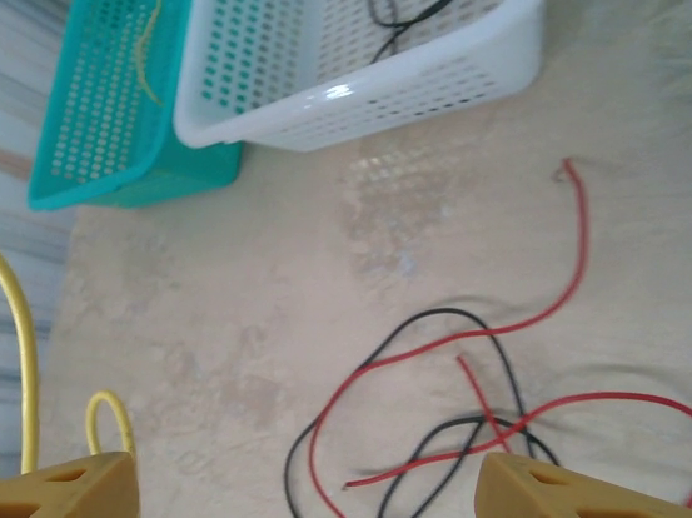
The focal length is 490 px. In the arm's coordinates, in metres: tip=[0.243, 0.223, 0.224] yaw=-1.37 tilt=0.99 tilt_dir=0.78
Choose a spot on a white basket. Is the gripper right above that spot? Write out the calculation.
White basket: at (279, 74)
Spot straight below the gripper: (575, 462)
Offset right in the image ≈ -0.173 m
Offset up in the image ≈ 0.310 m
Image right, in the arm's axes = (cos(yaw), sin(yaw)) = (cos(-1.37), sin(-1.37)) = (0.199, -0.980)
Image up, in the arm's axes = (-sin(yaw), cos(yaw)) = (0.980, 0.199)
Move = offset right × image right + offset up × image up = -0.173 × (0.199, -0.980) + 0.310 × (0.980, 0.199) = (0.269, 0.231) m
New position = tip + move = (0.243, 0.223) + (0.269, 0.231) = (0.512, 0.454) m
Length of the move = √(0.269² + 0.231²) = 0.355 m
Lined up (within 0.02 m)? 0.355 ≥ 0.02, so no
